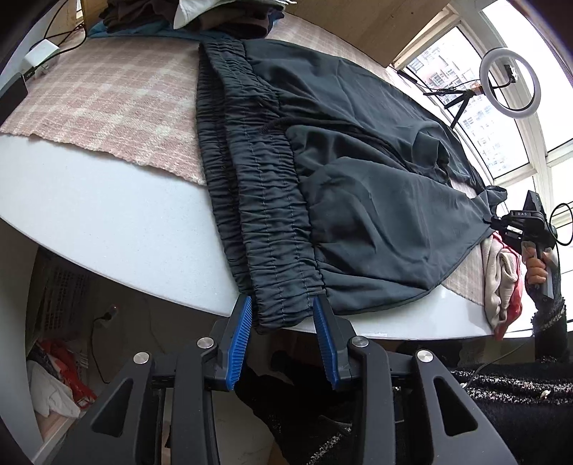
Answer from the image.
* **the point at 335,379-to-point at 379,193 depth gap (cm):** 11.1
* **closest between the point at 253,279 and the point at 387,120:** point at 253,279
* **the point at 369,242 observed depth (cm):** 15.8
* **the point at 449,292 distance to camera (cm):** 24.1
